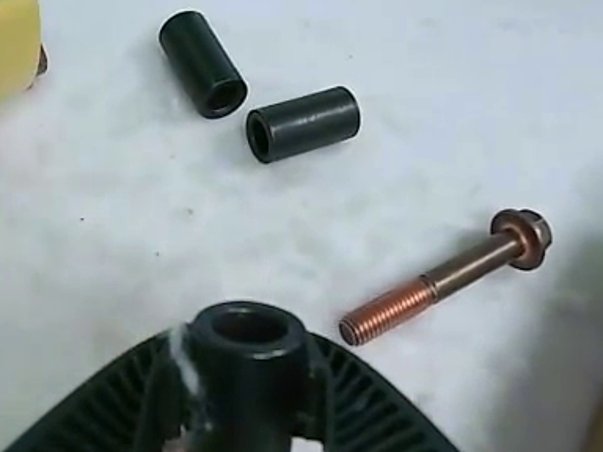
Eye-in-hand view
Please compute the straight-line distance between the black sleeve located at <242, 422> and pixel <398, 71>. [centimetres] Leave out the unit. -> 18.6
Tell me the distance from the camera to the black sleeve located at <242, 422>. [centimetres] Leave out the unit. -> 11.8
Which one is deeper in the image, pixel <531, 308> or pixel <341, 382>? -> pixel <531, 308>
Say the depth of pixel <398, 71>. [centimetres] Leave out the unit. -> 27.3
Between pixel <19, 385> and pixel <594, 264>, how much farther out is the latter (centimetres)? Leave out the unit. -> 6.8
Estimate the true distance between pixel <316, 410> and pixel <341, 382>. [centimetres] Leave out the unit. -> 0.8
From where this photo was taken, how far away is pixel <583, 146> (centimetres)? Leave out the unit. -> 27.4
